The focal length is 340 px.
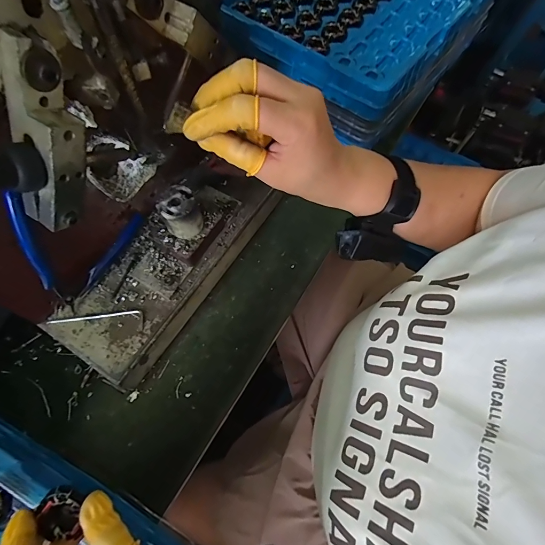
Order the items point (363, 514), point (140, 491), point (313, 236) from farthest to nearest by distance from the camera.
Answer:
point (313, 236), point (140, 491), point (363, 514)

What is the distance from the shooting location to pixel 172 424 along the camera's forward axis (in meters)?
0.34

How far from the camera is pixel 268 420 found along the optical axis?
0.59 metres

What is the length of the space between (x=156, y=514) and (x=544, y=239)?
376mm

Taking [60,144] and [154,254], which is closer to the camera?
[60,144]

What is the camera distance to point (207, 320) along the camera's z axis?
0.38m

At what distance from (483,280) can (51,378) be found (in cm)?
40.8

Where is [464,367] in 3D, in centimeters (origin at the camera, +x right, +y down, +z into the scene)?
(12.6, 6.3, 22.4)

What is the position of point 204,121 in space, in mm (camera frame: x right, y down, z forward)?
(-43, -96, 216)

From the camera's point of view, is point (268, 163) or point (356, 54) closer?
point (268, 163)

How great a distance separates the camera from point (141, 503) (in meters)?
0.31

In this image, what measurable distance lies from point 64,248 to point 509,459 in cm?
36.1

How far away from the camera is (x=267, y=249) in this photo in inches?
16.35

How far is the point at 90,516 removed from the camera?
19.7 cm

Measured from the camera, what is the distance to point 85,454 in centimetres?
32.1

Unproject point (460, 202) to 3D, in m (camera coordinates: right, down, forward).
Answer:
(0.182, -0.067, 0.330)

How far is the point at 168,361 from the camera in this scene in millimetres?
361

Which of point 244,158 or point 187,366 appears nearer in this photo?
point 244,158

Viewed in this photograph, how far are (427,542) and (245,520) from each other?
0.37 metres

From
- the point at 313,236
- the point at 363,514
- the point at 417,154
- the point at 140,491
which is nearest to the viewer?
the point at 363,514

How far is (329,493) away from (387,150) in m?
0.43

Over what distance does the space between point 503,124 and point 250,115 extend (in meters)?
0.82

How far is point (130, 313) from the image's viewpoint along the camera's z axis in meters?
0.33
